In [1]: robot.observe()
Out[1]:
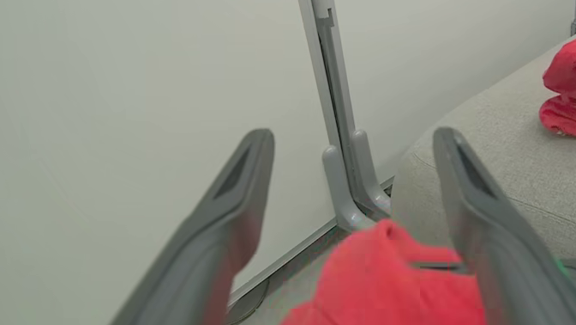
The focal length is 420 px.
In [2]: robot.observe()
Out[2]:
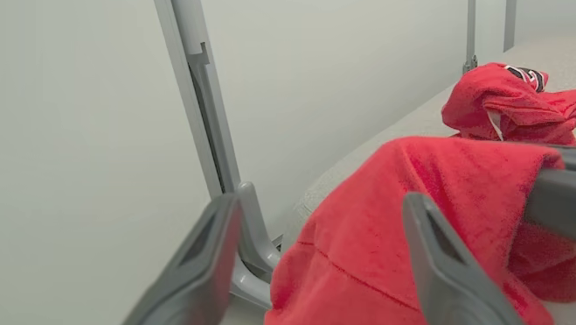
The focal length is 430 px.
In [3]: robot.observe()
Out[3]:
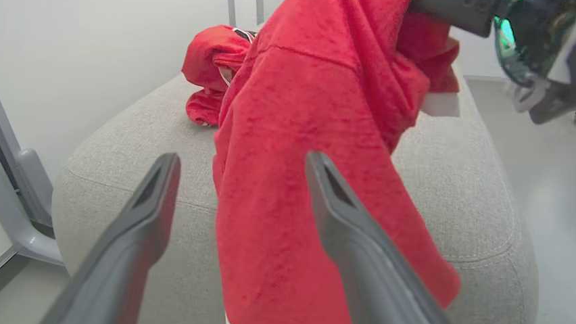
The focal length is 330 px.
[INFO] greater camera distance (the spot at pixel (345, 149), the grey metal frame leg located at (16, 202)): grey metal frame leg located at (16, 202)
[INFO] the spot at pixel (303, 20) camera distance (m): 0.16
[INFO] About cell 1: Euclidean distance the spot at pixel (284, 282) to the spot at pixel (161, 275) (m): 0.87
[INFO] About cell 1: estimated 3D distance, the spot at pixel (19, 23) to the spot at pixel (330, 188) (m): 0.58
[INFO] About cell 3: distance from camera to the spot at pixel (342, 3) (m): 0.15
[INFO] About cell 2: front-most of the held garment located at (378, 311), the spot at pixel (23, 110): held garment located at (378, 311)
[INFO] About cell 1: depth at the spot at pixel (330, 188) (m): 0.88
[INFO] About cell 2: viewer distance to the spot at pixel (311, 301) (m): 0.16
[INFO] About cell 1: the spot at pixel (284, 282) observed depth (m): 0.91
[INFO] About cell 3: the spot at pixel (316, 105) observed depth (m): 0.16
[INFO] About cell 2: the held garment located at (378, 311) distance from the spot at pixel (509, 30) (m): 1.56
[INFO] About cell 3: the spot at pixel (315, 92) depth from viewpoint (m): 0.16
